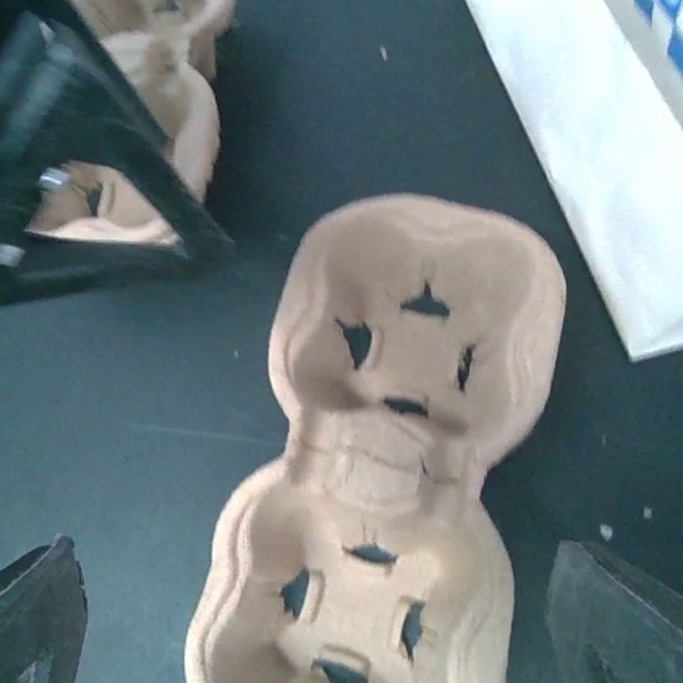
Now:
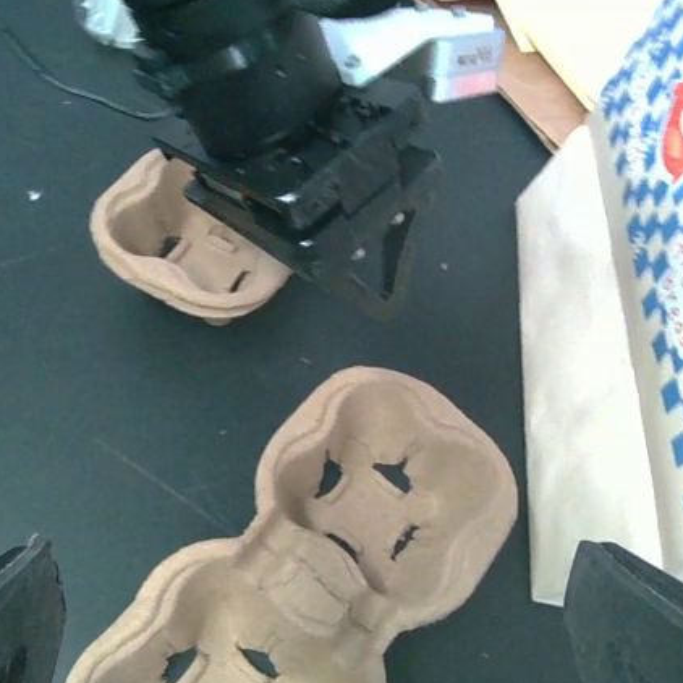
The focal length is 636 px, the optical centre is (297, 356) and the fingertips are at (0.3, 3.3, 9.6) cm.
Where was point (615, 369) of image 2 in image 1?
[612, 56]
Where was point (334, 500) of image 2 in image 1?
[375, 363]
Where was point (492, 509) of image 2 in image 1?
[537, 290]
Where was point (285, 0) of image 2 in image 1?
out of view
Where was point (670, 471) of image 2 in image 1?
out of view
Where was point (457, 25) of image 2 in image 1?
out of view
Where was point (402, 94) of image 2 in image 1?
out of view
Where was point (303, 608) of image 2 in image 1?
[376, 493]
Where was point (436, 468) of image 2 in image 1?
[462, 276]
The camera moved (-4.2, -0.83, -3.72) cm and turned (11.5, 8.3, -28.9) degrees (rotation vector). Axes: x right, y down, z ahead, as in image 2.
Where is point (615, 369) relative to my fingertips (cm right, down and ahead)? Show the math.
Match in image 1: (612, 56)
Lens distortion: small
Corrected for the turn = (612, 56) rotated by (-11.5, -8.3, 28.9) degrees = (559, 353)
Disparity in x = 559 - 615 = -56 px
Pixels from centre = 559 - 297 = 262 px
Depth = (focal length × move right - pixels from centre × move ahead) / disparity = (636 × (-4.2) - 262 × (-3.72)) / (-56) = (-2671.2 - (-974.64)) / (-56) = -1696.56 / (-56) = 30.3 cm
Right of the camera = (x - centre x) × depth / focal length = (615 - 297) × 30.3 / 636 = 15.1 cm
Down from the camera = (y - centre y) × depth / focal length = (369 - 356) × 30.3 / 636 = 0.6 cm
From the fingertips = (right, down, depth) - fingertips = (15.1, 0.6, 30.3) - (0.3, 3.3, 9.6) = (14.8, -2.7, 20.7) cm
Between the fingers? no
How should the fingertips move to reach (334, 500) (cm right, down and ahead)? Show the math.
Match in image 1: (375, 363)
Lens distortion: small
Corrected for the turn = (375, 363) rotated by (-11.5, -8.3, 28.9) degrees = (241, 502)
Disparity in x = 241 - 334 = -93 px
Pixels from centre = 241 - 297 = -56 px
Depth = (focal length × move right - pixels from centre × move ahead) / disparity = (636 × (-4.2) - (-56) × (-3.72)) / (-93) = (-2671.2 - 208.32) / (-93) = -2879.52 / (-93) = 31.0 cm
Right of the camera = (x - centre x) × depth / focal length = (334 - 297) × 31.0 / 636 = 1.8 cm
Down from the camera = (y - centre y) × depth / focal length = (500 - 356) × 31.0 / 636 = 7.0 cm
From the fingertips = (right, down, depth) - fingertips = (1.8, 7.0, 31.0) - (0.3, 3.3, 9.6) = (1.5, 3.7, 21.4) cm
Between the fingers? no
